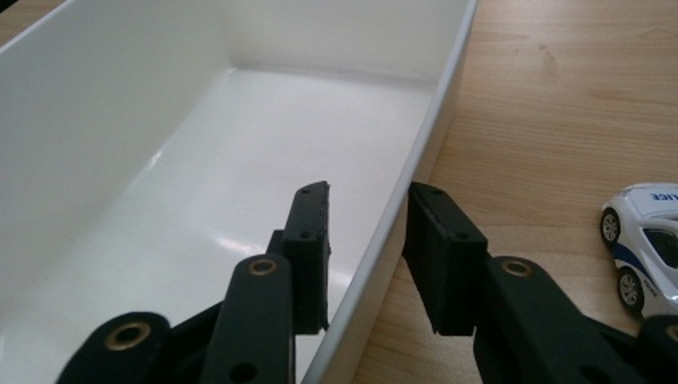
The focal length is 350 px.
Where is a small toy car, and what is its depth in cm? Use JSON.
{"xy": [646, 240], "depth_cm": 12.7}
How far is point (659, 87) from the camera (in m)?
0.194
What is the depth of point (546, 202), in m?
0.168
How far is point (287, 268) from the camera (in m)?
0.069
